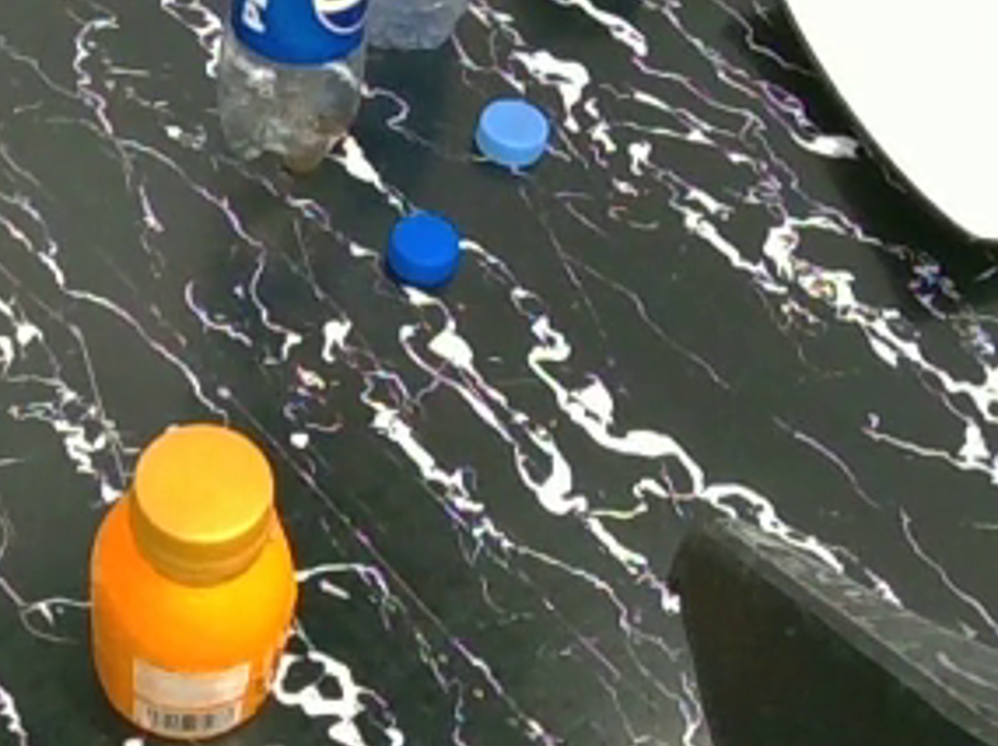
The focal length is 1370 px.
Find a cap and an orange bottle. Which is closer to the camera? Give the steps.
Cap: at (425, 243), depth ≈ 58.6 cm
Orange bottle: at (190, 558), depth ≈ 37.4 cm
Depths: 37.4 < 58.6
Closer: orange bottle
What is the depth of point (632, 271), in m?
0.604
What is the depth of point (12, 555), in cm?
48.8
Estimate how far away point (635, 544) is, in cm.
52.0
